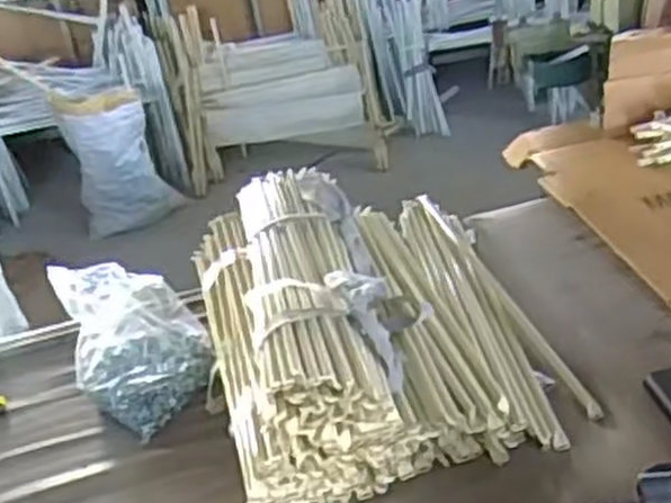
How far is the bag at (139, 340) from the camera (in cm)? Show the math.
Opposite edges: (50, 265), (184, 407)
Real size ≈ 27.7 cm
Apparent size = sqrt((184 - 50)^2 + (407 - 265)^2) = 195 px
Focal length ≈ 890 px
Depth = focal length * real size / apparent size = 890 * 27.7 / 195 = 126.4 cm
